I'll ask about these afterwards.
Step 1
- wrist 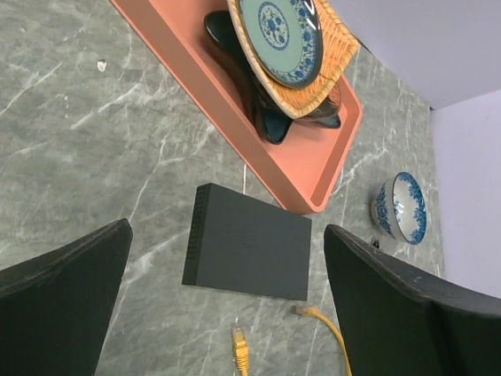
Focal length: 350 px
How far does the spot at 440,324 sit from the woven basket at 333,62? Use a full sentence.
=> The spot at 440,324 lies at a distance from the woven basket at 333,62 of about 43.1 centimetres.
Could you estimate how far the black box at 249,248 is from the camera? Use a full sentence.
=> From where the picture was taken, the black box at 249,248 is about 36.3 centimetres away.
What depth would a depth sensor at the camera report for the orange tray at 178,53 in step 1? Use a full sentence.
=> Looking through the camera, the orange tray at 178,53 in step 1 is about 34.1 centimetres away.
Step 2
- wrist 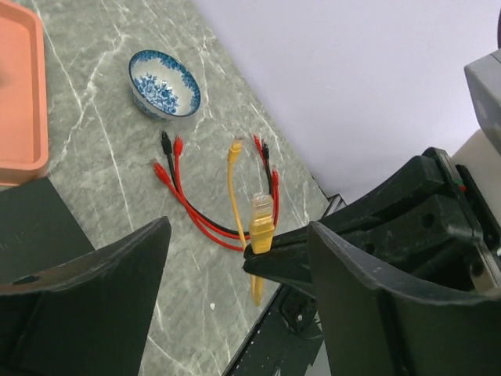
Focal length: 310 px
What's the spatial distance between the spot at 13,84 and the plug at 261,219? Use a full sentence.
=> The distance separating the spot at 13,84 and the plug at 261,219 is roughly 36.9 centimetres.
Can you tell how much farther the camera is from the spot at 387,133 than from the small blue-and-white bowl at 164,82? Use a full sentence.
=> Along the optical axis, the spot at 387,133 lies beyond the small blue-and-white bowl at 164,82 by 15.6 centimetres.
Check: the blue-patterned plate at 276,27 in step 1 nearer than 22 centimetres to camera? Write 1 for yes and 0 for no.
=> 0
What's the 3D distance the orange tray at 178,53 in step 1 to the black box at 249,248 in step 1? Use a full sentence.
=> Measured point to point, the orange tray at 178,53 in step 1 and the black box at 249,248 in step 1 are 21.0 centimetres apart.
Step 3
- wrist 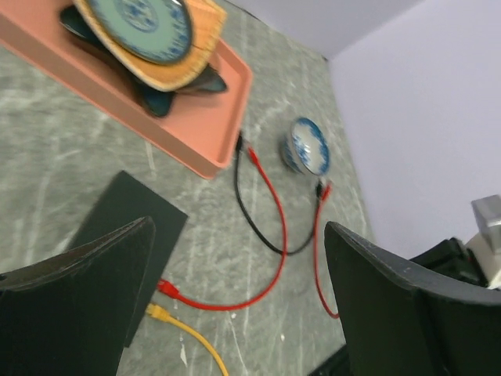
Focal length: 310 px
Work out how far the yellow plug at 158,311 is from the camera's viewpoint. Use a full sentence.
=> The photo places the yellow plug at 158,311 at a depth of 33.7 centimetres.
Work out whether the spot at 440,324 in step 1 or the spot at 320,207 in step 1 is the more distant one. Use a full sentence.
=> When the spot at 440,324 in step 1 and the spot at 320,207 in step 1 are compared by camera distance, the farther is the spot at 320,207 in step 1.
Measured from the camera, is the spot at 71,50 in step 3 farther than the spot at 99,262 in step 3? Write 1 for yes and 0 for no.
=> 1
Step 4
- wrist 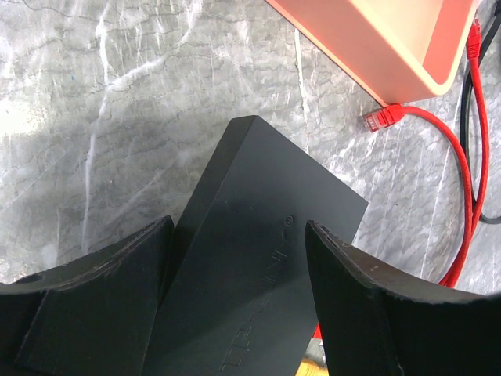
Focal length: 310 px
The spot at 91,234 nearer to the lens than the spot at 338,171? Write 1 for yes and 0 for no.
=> 1
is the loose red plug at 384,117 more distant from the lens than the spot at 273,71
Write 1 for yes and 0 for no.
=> 1
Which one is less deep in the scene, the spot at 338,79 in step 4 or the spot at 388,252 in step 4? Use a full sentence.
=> Of the two, the spot at 338,79 in step 4 and the spot at 388,252 in step 4, the one nearest the camera is the spot at 338,79 in step 4.
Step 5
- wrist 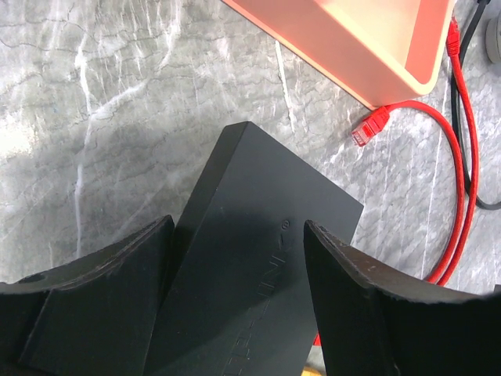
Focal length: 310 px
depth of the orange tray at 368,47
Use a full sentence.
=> The orange tray at 368,47 appears at a camera distance of 16.9 centimetres.
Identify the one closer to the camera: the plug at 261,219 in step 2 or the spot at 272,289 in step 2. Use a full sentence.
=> Of the plug at 261,219 in step 2 and the spot at 272,289 in step 2, the shallower in depth is the plug at 261,219 in step 2.
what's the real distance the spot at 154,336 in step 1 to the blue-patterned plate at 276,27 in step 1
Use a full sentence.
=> The vector from the spot at 154,336 in step 1 to the blue-patterned plate at 276,27 in step 1 has a length of 34.8 centimetres.
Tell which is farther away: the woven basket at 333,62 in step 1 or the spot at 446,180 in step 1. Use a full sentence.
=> Measured from the camera, the farther of the woven basket at 333,62 in step 1 and the spot at 446,180 in step 1 is the spot at 446,180 in step 1.
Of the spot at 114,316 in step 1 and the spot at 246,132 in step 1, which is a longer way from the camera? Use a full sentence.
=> For the spot at 114,316 in step 1 versus the spot at 246,132 in step 1, the deeper object is the spot at 246,132 in step 1.
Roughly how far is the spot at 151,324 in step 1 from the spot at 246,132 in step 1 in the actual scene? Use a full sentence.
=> The spot at 151,324 in step 1 and the spot at 246,132 in step 1 are 21.3 centimetres apart.
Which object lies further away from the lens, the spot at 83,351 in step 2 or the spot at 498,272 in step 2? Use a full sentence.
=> Comparing how far the spot at 83,351 in step 2 and the spot at 498,272 in step 2 are from the camera, the farther is the spot at 498,272 in step 2.
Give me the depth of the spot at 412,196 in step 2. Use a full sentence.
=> The z-distance from the camera to the spot at 412,196 in step 2 is 15.2 centimetres.
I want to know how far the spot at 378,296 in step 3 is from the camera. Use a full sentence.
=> The distance between the lens and the spot at 378,296 in step 3 is 8.7 centimetres.
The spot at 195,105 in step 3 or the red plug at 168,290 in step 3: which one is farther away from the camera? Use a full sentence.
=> When the spot at 195,105 in step 3 and the red plug at 168,290 in step 3 are compared by camera distance, the farther is the spot at 195,105 in step 3.
